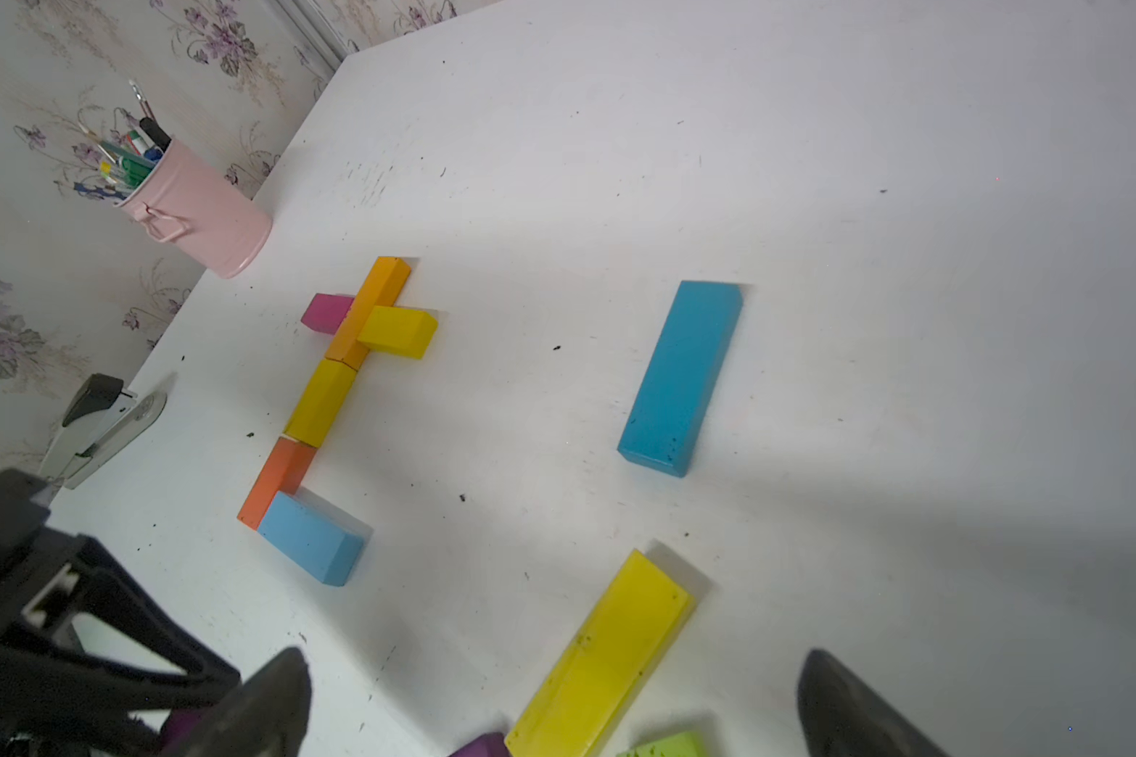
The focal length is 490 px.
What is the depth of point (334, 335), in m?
0.41
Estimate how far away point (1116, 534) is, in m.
0.15
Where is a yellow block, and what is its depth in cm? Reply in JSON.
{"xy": [638, 616], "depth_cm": 19.2}
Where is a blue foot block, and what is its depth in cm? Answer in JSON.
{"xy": [681, 375], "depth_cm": 22.6}
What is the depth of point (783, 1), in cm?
32.2
